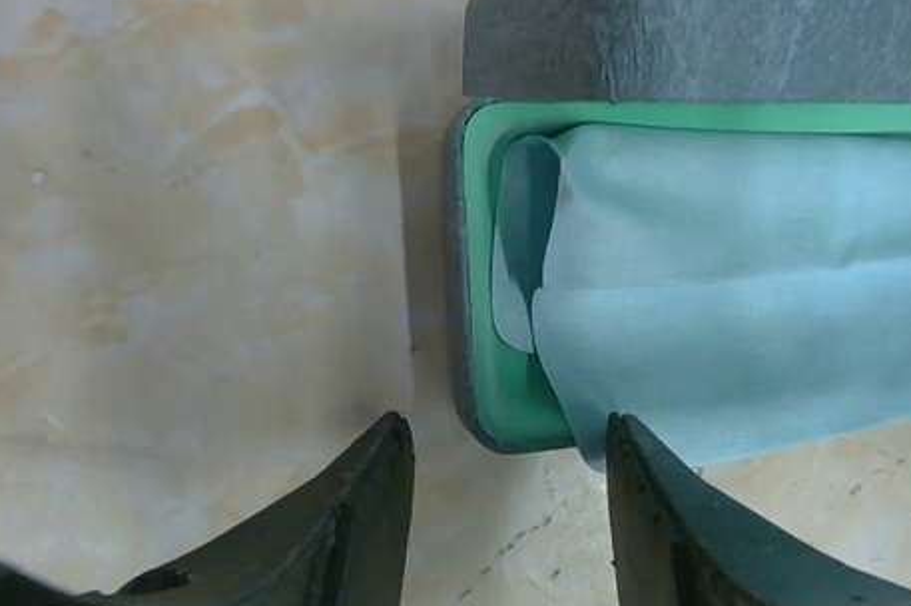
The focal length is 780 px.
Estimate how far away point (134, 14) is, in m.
0.138
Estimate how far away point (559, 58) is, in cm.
8.2
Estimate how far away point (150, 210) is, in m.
0.141
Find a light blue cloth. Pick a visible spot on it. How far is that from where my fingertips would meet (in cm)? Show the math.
Where the fingertips would meet: pixel (509, 436), depth ≈ 14.9 cm
Light blue cloth: pixel (748, 294), depth ≈ 16.4 cm
Forward = object depth - fingertip depth = 16.4 - 14.9 = 1.5 cm
Right of the fingertips ≈ 5.0 cm
Down from the fingertips ≈ -2.8 cm
Straight-line distance = √(forward² + right² + down²) = √(1.5² + 5.0² + (-2.8)²) = 5.9 cm
